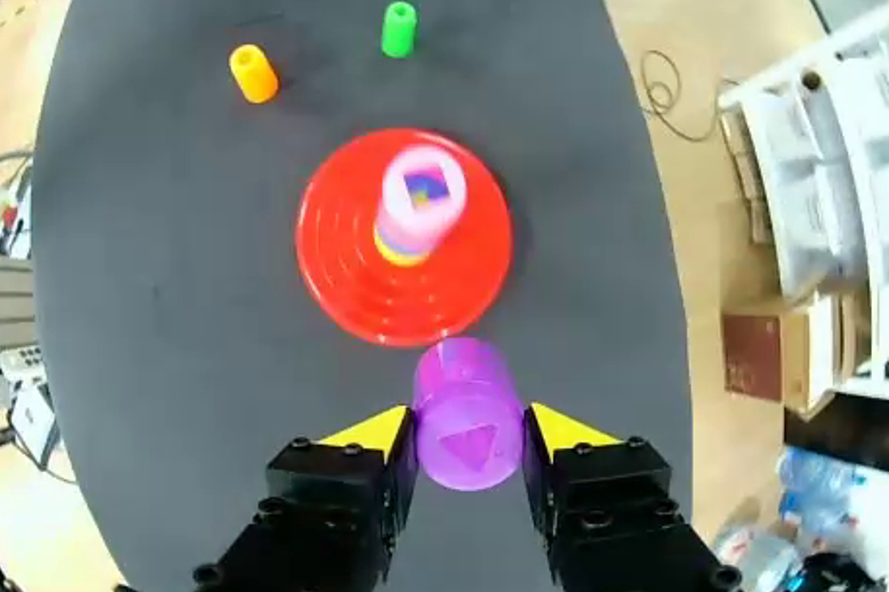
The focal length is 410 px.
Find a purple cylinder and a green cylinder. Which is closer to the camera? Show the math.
Purple cylinder: at (470, 412), depth ≈ 11.0 cm
Green cylinder: at (400, 14), depth ≈ 29.1 cm
Compare the depths: 11.0 < 29.1
Closer to the camera: purple cylinder
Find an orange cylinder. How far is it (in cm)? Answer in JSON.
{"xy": [249, 66], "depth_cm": 25.4}
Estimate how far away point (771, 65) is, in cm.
152.9
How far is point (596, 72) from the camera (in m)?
0.381
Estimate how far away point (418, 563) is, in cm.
31.4
